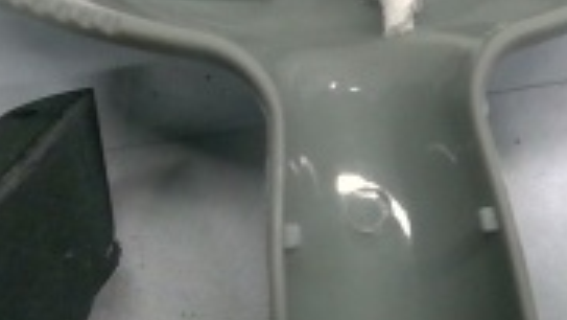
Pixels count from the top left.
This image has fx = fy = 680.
Pick the nearer of pixel (x=233, y=117) and pixel (x=443, y=293).
Answer:
pixel (x=443, y=293)
Could you tell me how far apart pixel (x=98, y=86) and pixel (x=364, y=58) really are?
Answer:
1.8 inches
What depth does the camera see pixel (x=364, y=58) at?
Answer:
3.8 inches
Pixel (x=261, y=174) or pixel (x=280, y=133), which one's closer?
Answer:
pixel (x=280, y=133)
How far is it from pixel (x=233, y=117) over to pixel (x=280, y=133)?
Answer:
1.1 inches
distance from camera to pixel (x=98, y=86)?
Answer:
4.5 inches
From where this photo was taken, how far away is pixel (x=211, y=161)?
Answer:
4.3 inches
